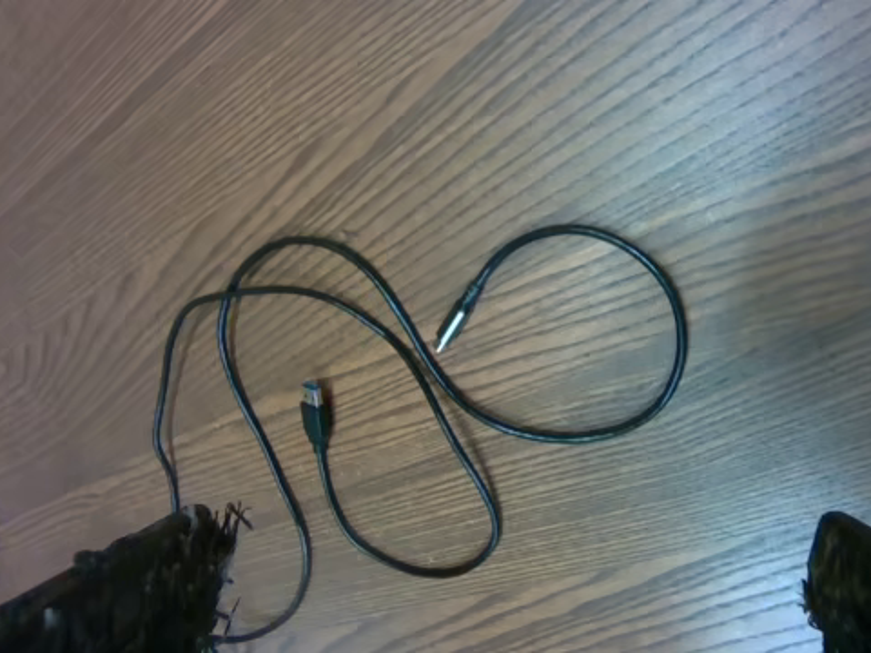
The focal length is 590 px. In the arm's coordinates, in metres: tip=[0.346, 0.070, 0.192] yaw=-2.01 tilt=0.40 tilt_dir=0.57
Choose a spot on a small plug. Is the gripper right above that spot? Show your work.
Small plug: at (316, 409)
Spot straight below the gripper: (669, 311)
Gap right in the picture ≈ -0.205 m
Gap up in the picture ≈ -0.076 m
Picture right, in the arm's axes = (cos(yaw), sin(yaw)) = (cos(-2.01), sin(-2.01)) = (-0.425, -0.905)
Picture up, in the arm's axes = (-sin(yaw), cos(yaw)) = (0.905, -0.425)
Move = gap right × picture right + gap up × picture up = -0.205 × (-0.425, -0.905) + (-0.076) × (0.905, -0.425) = (0.018, 0.218) m
Goal = tip + move = (0.346, 0.070) + (0.018, 0.218) = (0.364, 0.288) m
Length of the move = √(0.018² + 0.218²) = 0.219 m
Lined up (within 0.02 m)? 0.219 ≥ 0.02, so no
